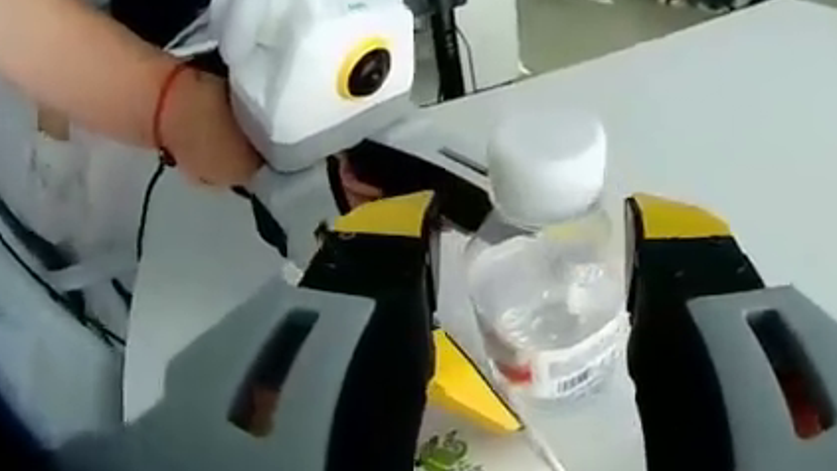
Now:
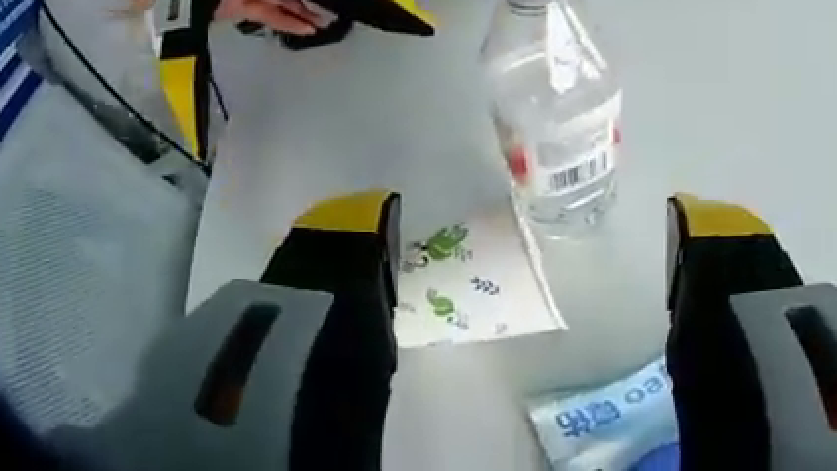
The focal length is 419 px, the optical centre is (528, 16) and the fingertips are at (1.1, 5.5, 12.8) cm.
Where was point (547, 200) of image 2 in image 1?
[552, 398]
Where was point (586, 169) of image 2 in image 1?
[594, 369]
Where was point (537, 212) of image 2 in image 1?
[536, 402]
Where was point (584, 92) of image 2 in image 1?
[595, 313]
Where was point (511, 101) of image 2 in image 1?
[514, 322]
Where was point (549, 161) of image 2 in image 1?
[558, 373]
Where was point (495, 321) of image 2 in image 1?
out of view
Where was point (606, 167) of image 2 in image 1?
[613, 360]
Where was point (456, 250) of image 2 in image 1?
[460, 465]
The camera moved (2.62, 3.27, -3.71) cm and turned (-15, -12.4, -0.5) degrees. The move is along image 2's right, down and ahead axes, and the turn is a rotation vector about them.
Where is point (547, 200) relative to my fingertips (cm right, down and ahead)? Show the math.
In image 1: (552, 398)
Lens distortion: large, but it has little effect on this depth
Without the rotation = (552, 398) rotated by (15, 12.4, 0.5) degrees = (631, 241)
Shift in x = 631 - 547 = 84 px
Pixels from centre = 631 - 528 = 103 px
Depth = (focal length · move right - pixels from centre · move ahead) / shift = (419 · 2.62 - 103 · (-3.71)) / 84 = (1097.78 - (-382.13)) / 84 = 1479.91 / 84 = 17.6 cm
Right of the camera ≈ 0.8 cm
Down from the camera ≈ 8.4 cm
From the fingertips = (right, down, depth) - fingertips = (0.8, 8.4, 17.6) - (1.1, 5.5, 12.8) = (-0.3, 2.9, 4.8) cm
Between the fingers? no
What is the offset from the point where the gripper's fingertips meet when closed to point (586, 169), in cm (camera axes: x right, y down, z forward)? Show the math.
In image 1: (594, 369)
Lens distortion: too large to triangulate
Depth by eye ≈ 17.4 cm
Right of the camera ≈ 2.5 cm
Down from the camera ≈ 6.7 cm
From the fingertips = (right, down, depth) - fingertips = (2.5, 6.7, 17.4) - (1.1, 5.5, 12.8) = (1.4, 1.2, 4.6) cm
Between the fingers? no
